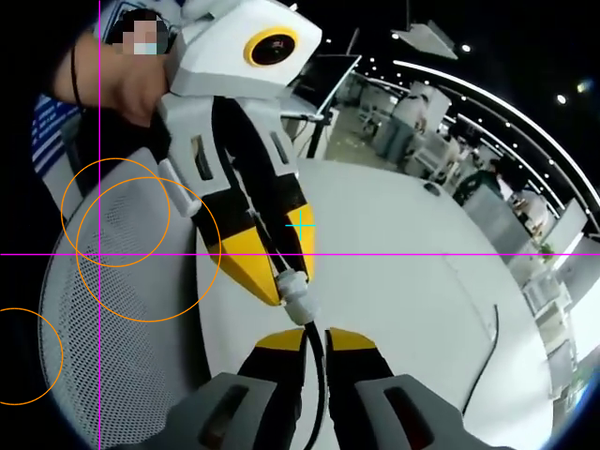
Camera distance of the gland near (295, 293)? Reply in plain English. 0.111 m from the camera.
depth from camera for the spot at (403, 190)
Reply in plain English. Estimated at 0.695 m.
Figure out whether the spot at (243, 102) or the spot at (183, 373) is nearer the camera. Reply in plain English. the spot at (243, 102)
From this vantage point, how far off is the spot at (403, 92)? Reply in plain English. 3.659 m or so.
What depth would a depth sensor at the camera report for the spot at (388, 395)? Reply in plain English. About 0.045 m from the camera.
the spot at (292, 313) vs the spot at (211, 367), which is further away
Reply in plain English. The farther one is the spot at (211, 367).
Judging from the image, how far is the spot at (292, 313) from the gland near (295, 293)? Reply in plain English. They're about 0.013 m apart.
